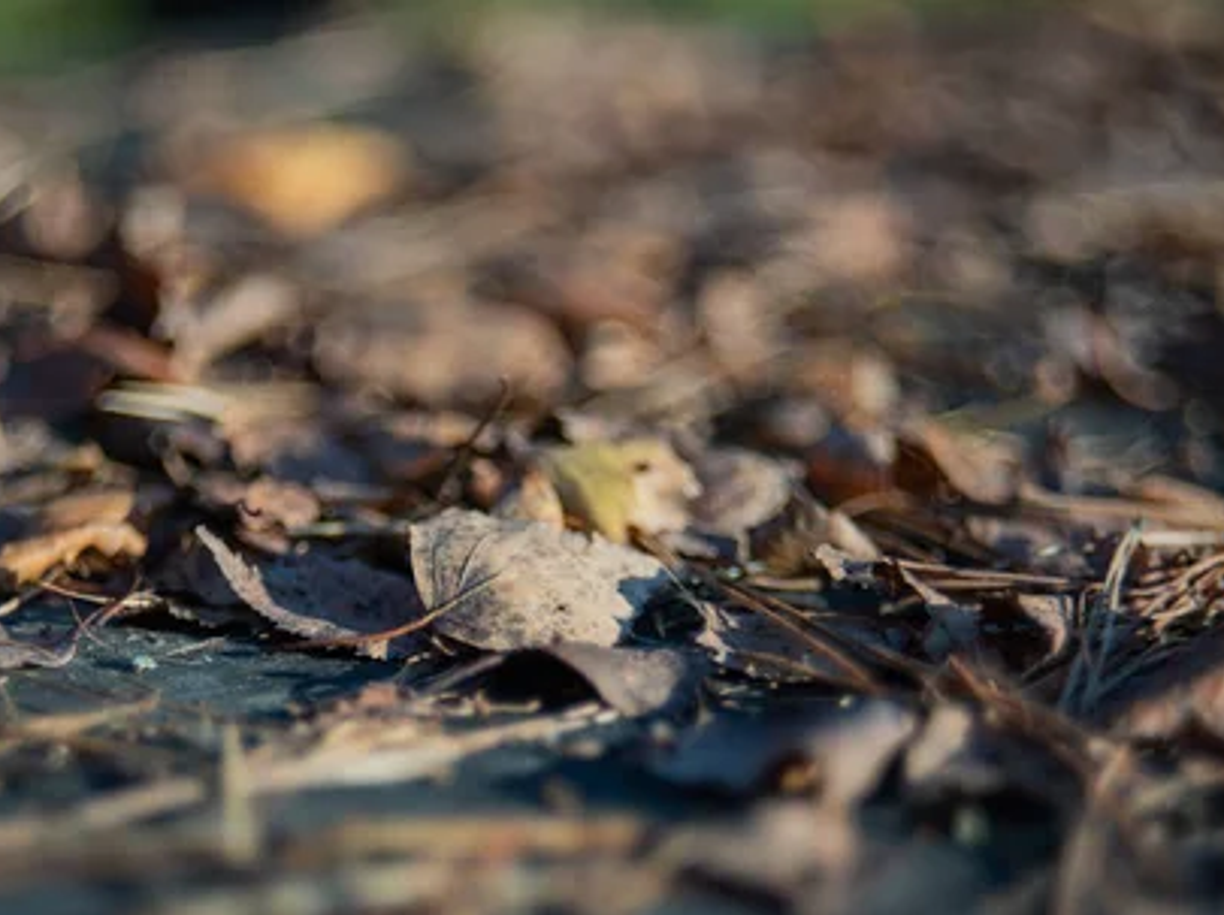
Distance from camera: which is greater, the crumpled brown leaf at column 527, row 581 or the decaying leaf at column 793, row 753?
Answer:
The crumpled brown leaf
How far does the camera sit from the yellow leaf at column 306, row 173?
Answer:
746 millimetres
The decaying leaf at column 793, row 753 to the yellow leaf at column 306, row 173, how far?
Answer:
426 millimetres
